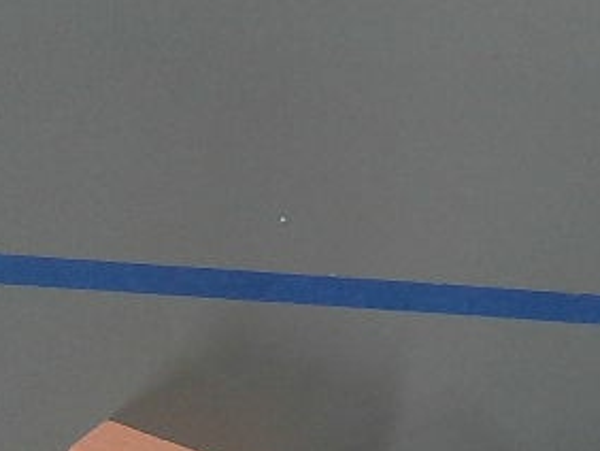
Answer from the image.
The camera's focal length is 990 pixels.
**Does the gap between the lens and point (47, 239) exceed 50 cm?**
no

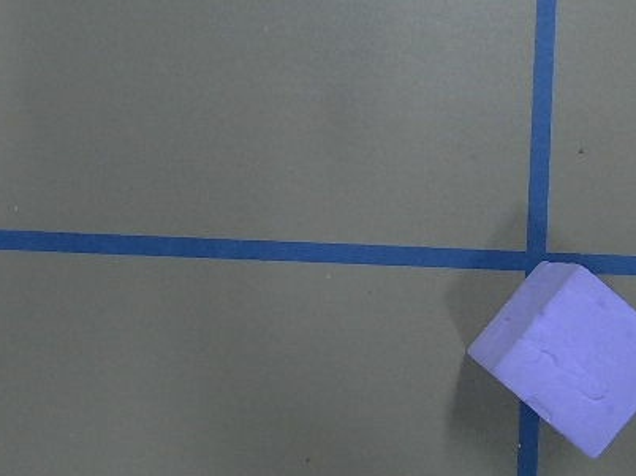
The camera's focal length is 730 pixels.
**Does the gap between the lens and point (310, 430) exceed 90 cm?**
no

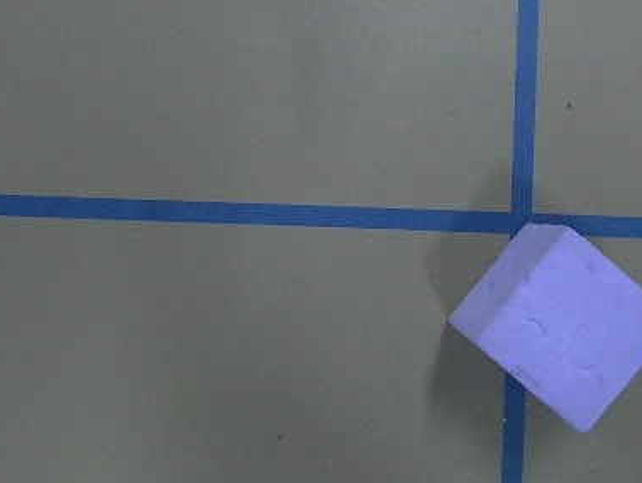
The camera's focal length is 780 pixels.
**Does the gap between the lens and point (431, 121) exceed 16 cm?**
yes

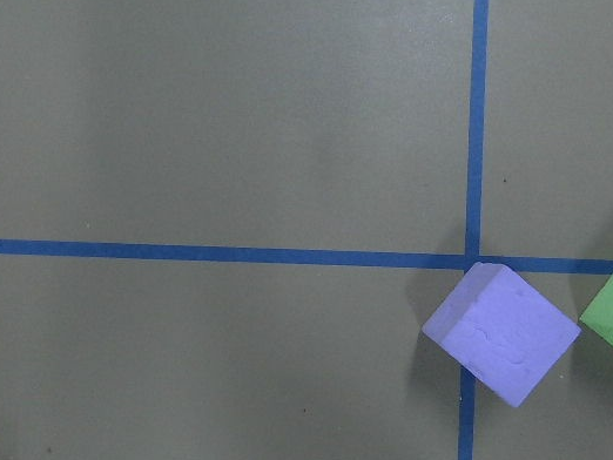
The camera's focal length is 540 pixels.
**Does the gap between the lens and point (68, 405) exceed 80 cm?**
no

